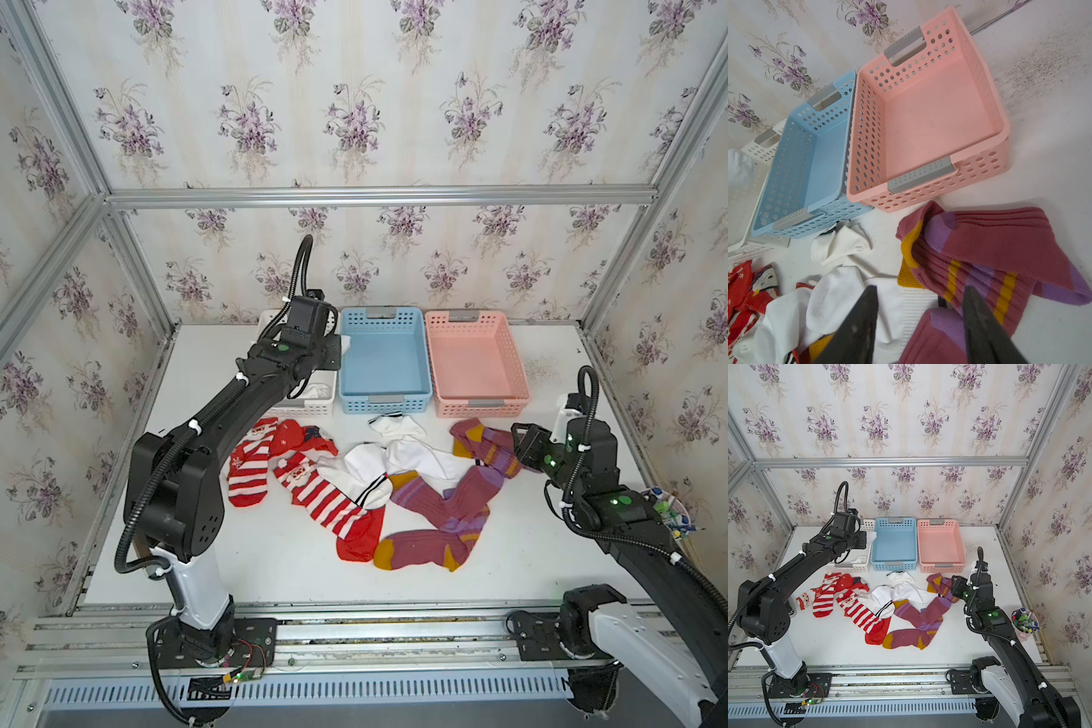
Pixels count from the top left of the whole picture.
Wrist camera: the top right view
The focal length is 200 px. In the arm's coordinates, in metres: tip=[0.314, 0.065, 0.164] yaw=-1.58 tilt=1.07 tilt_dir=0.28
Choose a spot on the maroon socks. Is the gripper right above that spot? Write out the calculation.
Maroon socks: at (1002, 246)
Spot straight below the gripper: (988, 304)
Offset right in the image ≈ 0.029 m
Offset up in the image ≈ 0.046 m
Image right, in the arm's axes = (cos(yaw), sin(yaw)) = (cos(-1.58), sin(-1.58)) = (-0.009, -1.000)
Image up, in the arm's axes = (-sin(yaw), cos(yaw)) = (1.000, -0.009)
Move = offset right × image right + offset up × image up = 0.029 × (-0.009, -1.000) + 0.046 × (1.000, -0.009) = (0.046, -0.029) m
Target = tip + move = (0.314, 0.065) + (0.046, -0.029) = (0.360, 0.036) m
Length of the move = √(0.046² + (-0.029)²) = 0.054 m
Lined up (within 0.02 m)? 0.054 ≥ 0.02, so no
